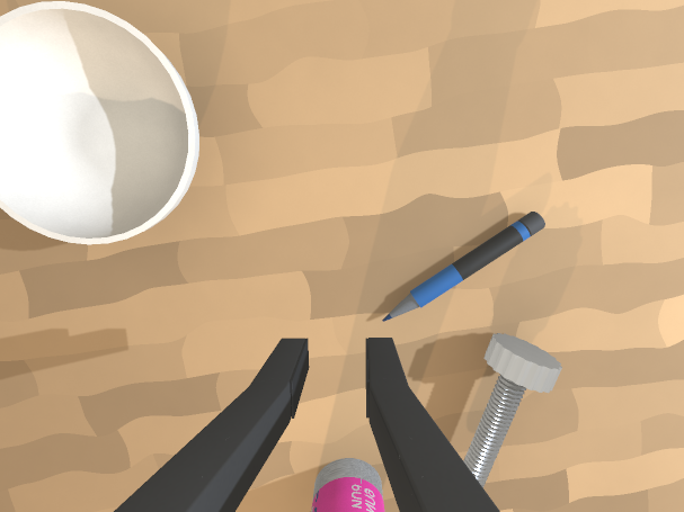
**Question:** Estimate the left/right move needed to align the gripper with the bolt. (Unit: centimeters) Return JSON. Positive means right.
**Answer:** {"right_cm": 9.2}

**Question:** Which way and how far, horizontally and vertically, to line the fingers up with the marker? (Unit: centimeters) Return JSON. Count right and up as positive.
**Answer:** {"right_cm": 7.1, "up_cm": 1.6}

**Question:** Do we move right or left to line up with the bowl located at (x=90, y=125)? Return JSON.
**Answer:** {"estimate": "left"}

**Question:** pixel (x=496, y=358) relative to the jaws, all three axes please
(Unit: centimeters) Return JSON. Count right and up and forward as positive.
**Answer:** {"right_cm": 8.5, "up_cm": -3.6, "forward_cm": 6.4}

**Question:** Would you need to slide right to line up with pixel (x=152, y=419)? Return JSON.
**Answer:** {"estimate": false}

